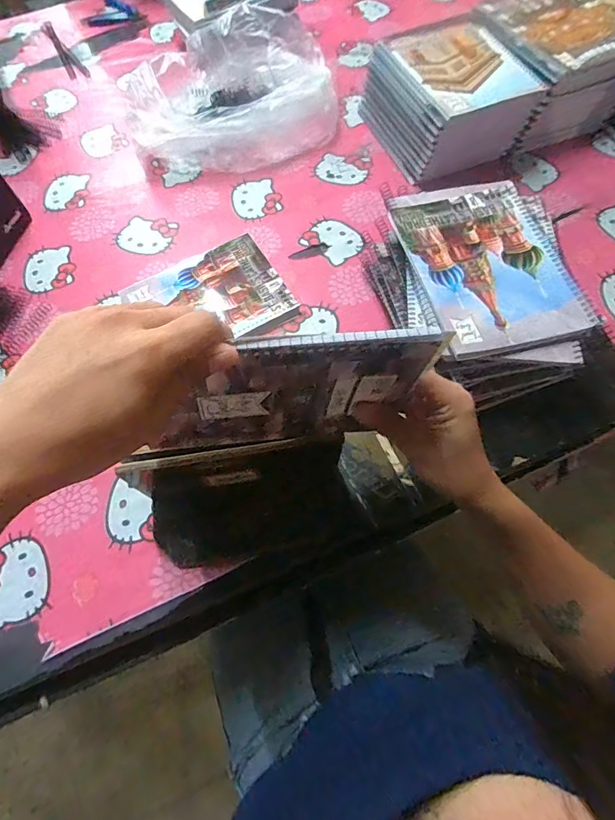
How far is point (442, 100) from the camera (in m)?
0.599
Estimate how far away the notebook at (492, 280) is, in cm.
47.7
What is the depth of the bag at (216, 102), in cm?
69.8
